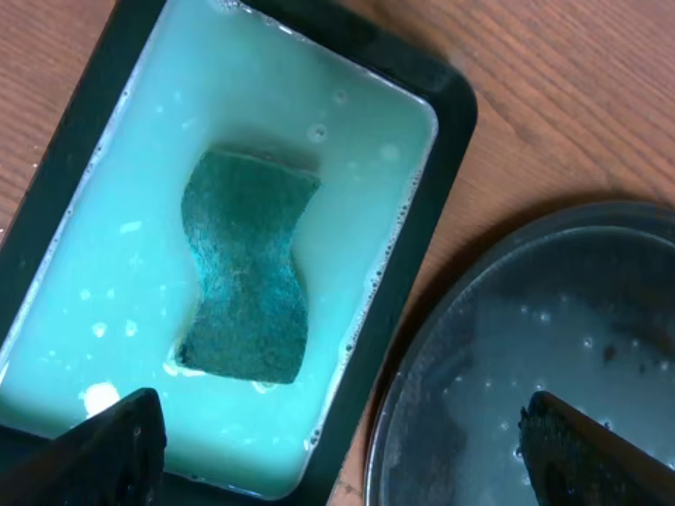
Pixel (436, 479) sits 29.1 cm from the camera.
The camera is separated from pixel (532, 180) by 30.8 cm.
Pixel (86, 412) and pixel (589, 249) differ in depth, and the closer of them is pixel (86, 412).
